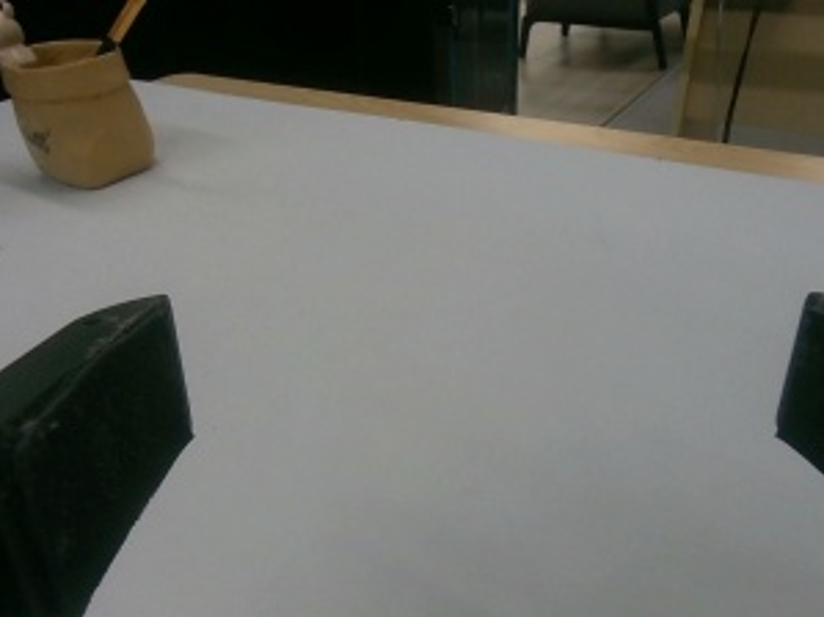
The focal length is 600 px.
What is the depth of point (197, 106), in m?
0.54
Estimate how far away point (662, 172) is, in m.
0.37
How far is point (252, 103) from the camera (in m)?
0.53
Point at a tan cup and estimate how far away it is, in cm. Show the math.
Position in the image: (86, 130)
Opposite edges: (51, 41), (105, 183)
Apparent span = sqrt((105 - 51)^2 + (183 - 41)^2) = 152 px
Physical span ≈ 10.3 cm
Distance = focal length * physical span / apparent span = 600 * 10.3 / 152 = 40.7 cm
